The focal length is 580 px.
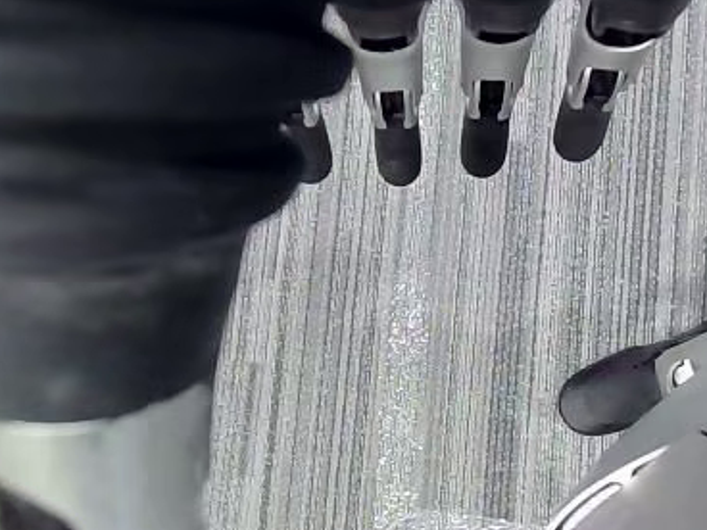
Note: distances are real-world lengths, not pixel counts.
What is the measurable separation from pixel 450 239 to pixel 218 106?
54.6 cm

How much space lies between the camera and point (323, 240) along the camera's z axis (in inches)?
25.38

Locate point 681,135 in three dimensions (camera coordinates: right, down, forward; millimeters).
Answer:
(313, -124, 548)

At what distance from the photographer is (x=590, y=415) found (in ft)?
1.647

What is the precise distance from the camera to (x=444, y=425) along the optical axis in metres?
0.580

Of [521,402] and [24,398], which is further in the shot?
[521,402]

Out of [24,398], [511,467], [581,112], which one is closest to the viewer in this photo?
[24,398]

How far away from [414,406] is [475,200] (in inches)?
8.68

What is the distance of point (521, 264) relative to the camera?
573mm

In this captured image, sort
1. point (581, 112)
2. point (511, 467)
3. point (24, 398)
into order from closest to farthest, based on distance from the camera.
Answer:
1. point (24, 398)
2. point (581, 112)
3. point (511, 467)

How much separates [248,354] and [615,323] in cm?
39.1

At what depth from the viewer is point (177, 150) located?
0.063m

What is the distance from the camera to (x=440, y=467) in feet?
1.896

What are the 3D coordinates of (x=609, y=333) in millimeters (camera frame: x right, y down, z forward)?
(241, 65, 540)

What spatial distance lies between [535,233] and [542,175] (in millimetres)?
59

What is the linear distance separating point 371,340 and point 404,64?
1.606ft

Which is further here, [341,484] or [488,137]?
[341,484]

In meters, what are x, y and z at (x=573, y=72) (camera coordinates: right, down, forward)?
(0.044, -0.039, 0.117)

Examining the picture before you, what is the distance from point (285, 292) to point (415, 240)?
0.523ft

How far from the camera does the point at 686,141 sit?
546 millimetres

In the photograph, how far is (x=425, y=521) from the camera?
1.899ft

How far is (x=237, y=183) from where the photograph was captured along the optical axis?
2.47 inches

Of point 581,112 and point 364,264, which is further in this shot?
point 364,264
